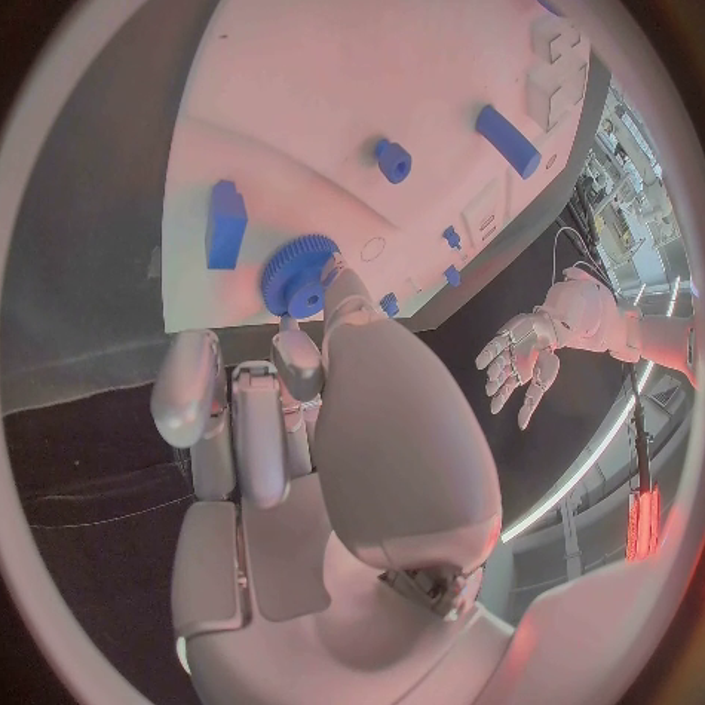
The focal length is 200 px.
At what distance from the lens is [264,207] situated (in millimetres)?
85

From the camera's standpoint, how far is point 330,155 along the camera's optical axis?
2.92 inches

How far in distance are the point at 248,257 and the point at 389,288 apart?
176 millimetres

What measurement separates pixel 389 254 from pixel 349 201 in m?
0.079

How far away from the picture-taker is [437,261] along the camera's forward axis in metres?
0.248

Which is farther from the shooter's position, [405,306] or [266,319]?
[405,306]

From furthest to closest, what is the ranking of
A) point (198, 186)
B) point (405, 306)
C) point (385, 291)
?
point (405, 306), point (385, 291), point (198, 186)

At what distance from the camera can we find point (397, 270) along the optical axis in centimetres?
21.3

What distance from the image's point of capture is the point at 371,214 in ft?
0.416

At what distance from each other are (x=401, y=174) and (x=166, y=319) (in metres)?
0.154

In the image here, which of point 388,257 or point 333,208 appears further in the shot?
point 388,257

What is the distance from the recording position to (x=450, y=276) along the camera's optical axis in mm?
284

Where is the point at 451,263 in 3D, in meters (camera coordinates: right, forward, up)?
(0.156, 0.279, 0.111)

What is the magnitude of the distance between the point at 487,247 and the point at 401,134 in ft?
1.068

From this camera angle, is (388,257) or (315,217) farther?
(388,257)

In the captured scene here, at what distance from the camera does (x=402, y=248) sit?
18.3 cm

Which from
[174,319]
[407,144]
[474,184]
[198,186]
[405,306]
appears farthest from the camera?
[405,306]

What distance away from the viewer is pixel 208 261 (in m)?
0.064

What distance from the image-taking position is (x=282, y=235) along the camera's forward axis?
106 mm

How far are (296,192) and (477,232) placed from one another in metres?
0.231

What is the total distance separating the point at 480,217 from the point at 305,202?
0.201 meters

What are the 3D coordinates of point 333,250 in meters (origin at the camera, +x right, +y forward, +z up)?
(-0.012, 0.125, 0.054)

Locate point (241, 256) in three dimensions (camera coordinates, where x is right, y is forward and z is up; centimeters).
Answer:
(-6.4, 10.0, 4.5)
